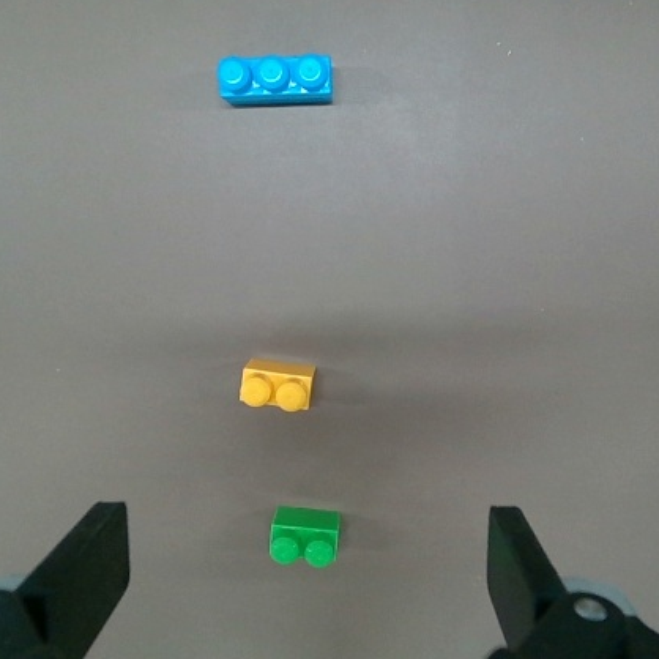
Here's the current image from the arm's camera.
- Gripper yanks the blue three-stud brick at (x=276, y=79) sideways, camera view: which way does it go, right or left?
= right
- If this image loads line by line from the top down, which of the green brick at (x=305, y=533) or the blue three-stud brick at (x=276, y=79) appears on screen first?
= the blue three-stud brick
